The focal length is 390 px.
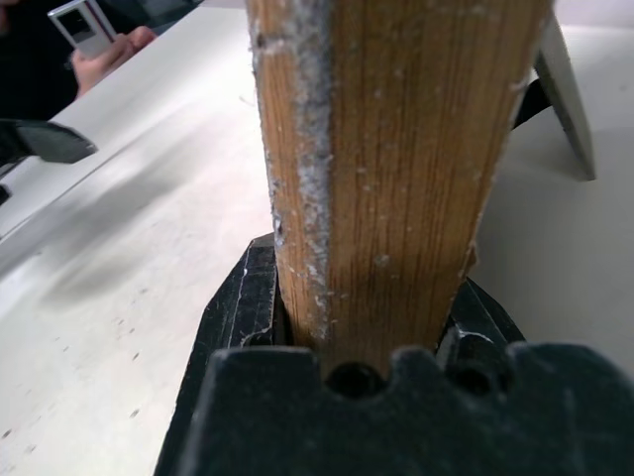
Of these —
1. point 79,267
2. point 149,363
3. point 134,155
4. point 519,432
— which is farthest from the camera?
point 134,155

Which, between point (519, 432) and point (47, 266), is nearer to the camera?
point (519, 432)

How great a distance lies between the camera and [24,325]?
0.219 metres

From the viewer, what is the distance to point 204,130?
278 mm

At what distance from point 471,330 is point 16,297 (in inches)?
10.95

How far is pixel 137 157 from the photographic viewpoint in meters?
0.299

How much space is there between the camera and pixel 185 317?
16.7 cm

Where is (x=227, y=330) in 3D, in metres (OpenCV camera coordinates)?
(-0.014, 0.015, 0.065)

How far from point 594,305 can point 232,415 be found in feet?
0.297

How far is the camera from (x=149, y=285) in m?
0.194

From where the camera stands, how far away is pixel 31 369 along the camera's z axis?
0.191 meters

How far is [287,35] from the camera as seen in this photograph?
4.7 centimetres

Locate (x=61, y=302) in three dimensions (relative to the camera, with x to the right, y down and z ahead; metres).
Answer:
(-0.141, 0.037, 0.218)

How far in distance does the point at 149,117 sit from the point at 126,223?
14.5cm

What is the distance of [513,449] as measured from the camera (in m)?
0.046

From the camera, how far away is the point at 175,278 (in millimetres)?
188

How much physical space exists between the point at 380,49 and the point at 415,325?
4.3 centimetres

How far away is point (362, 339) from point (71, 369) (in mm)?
169

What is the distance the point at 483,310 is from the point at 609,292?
0.047 meters

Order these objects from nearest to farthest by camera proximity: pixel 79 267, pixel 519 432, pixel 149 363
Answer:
1. pixel 519 432
2. pixel 149 363
3. pixel 79 267

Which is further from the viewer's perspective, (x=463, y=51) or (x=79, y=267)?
(x=79, y=267)

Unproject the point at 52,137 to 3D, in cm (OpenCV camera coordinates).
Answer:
(-16.4, -6.3, 24.4)

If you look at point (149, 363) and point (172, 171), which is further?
point (172, 171)
